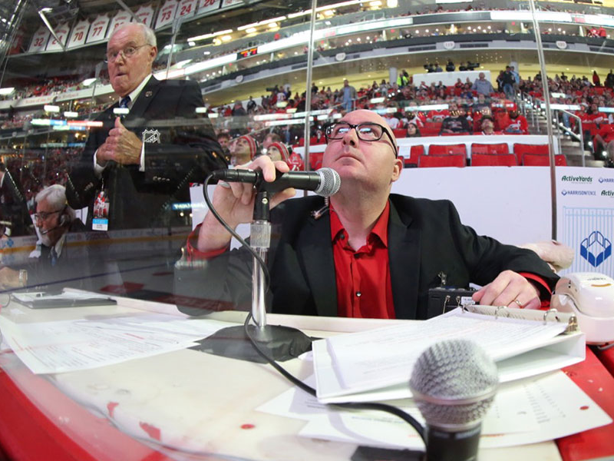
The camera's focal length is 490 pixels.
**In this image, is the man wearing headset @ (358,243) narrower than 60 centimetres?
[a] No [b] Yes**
b

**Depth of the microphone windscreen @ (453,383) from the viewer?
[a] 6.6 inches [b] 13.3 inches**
b

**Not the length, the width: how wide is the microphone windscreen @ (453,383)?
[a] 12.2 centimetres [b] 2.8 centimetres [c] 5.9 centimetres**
c

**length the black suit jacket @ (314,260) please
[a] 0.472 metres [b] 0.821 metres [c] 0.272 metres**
b

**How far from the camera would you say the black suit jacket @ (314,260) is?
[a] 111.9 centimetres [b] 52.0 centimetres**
a

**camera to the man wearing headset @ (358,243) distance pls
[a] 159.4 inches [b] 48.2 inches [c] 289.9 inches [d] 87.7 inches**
b

